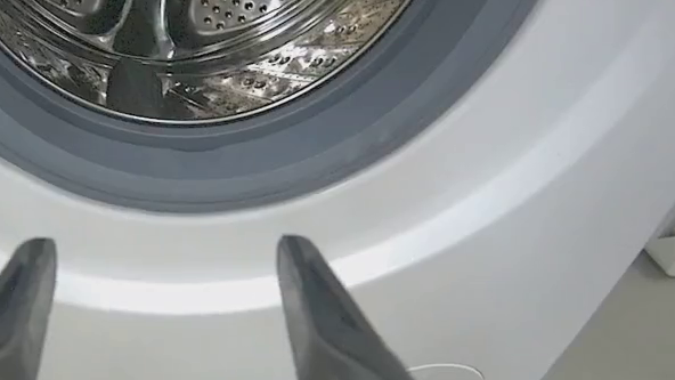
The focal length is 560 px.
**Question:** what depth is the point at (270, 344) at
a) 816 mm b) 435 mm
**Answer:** b)

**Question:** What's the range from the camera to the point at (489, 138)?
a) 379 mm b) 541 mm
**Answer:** a)

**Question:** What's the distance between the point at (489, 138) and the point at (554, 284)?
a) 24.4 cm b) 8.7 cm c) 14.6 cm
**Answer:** c)

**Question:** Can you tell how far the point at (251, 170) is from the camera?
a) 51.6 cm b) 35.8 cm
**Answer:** b)

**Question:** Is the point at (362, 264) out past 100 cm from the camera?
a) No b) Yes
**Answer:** a)

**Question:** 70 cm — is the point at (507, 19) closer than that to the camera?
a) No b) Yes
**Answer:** b)

